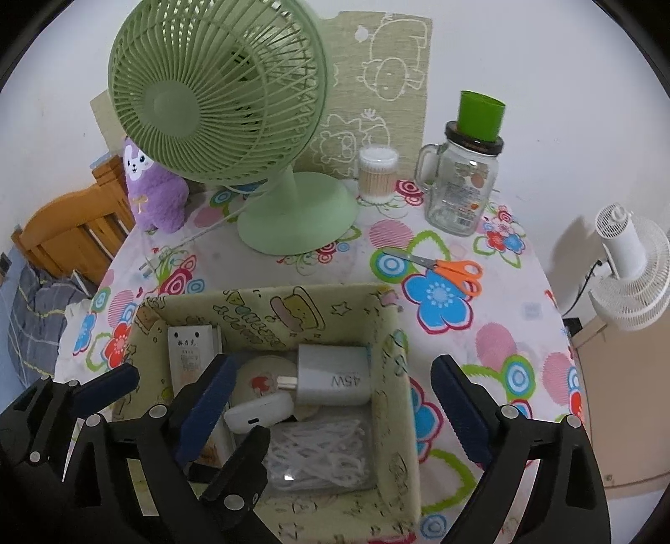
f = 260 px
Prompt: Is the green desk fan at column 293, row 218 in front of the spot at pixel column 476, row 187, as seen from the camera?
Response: nope

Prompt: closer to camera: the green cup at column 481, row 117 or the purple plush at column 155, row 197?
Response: green cup

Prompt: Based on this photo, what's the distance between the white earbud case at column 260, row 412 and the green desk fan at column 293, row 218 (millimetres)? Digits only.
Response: 248

